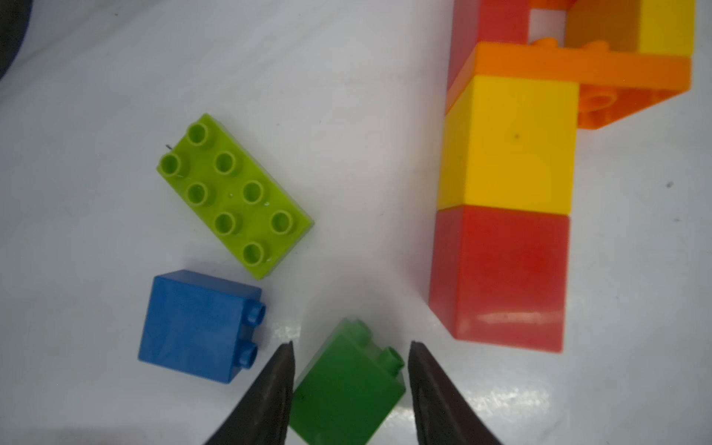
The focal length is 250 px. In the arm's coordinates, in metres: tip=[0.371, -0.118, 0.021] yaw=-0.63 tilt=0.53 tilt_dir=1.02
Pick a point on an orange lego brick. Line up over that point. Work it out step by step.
Orange lego brick: at (643, 79)
Where the gripper would land: (353, 358)
Offset right in the image ≈ 0.091 m
Offset up in the image ≈ 0.087 m
Image right, in the arm's axes = (cos(yaw), sin(yaw)) = (cos(-0.63), sin(-0.63)) = (0.808, -0.589)
Image up, in the arm's axes = (-sin(yaw), cos(yaw)) = (0.589, 0.808)
Move = offset right * image right + offset up * image up = 0.091 * (0.808, -0.589) + 0.087 * (0.589, 0.808) = (0.125, 0.017) m
Goal = tip + move = (0.371, -0.118) + (0.125, 0.017) = (0.496, -0.101) m
Distance to move = sqrt(0.125^2 + 0.017^2) = 0.126 m
Lined up before moving (within 0.02 m)? 0.126 >= 0.02, so no
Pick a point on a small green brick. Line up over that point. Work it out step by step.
Small green brick: at (258, 221)
Where the gripper would land: (353, 358)
Offset right in the image ≈ -0.038 m
Offset up in the image ≈ 0.049 m
Image right, in the arm's axes = (cos(yaw), sin(yaw)) = (cos(-0.63), sin(-0.63)) = (0.808, -0.589)
Image up, in the arm's axes = (-sin(yaw), cos(yaw)) = (0.589, 0.808)
Move = offset right * image right + offset up * image up = -0.038 * (0.808, -0.589) + 0.049 * (0.589, 0.808) = (-0.002, 0.062) m
Goal = tip + move = (0.371, -0.118) + (-0.002, 0.062) = (0.369, -0.056) m
Distance to move = sqrt((-0.002)^2 + 0.062^2) = 0.062 m
Lined up before moving (within 0.02 m)? 0.062 >= 0.02, so no
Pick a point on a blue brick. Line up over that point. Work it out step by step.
Blue brick: at (206, 312)
Where the gripper would land: (353, 358)
Offset right in the image ≈ -0.055 m
Offset up in the image ≈ 0.017 m
Image right, in the arm's axes = (cos(yaw), sin(yaw)) = (cos(-0.63), sin(-0.63)) = (0.808, -0.589)
Image up, in the arm's axes = (-sin(yaw), cos(yaw)) = (0.589, 0.808)
Move = offset right * image right + offset up * image up = -0.055 * (0.808, -0.589) + 0.017 * (0.589, 0.808) = (-0.034, 0.046) m
Goal = tip + move = (0.371, -0.118) + (-0.034, 0.046) = (0.337, -0.072) m
Distance to move = sqrt((-0.034)^2 + 0.046^2) = 0.057 m
Lined up before moving (within 0.02 m)? 0.057 >= 0.02, so no
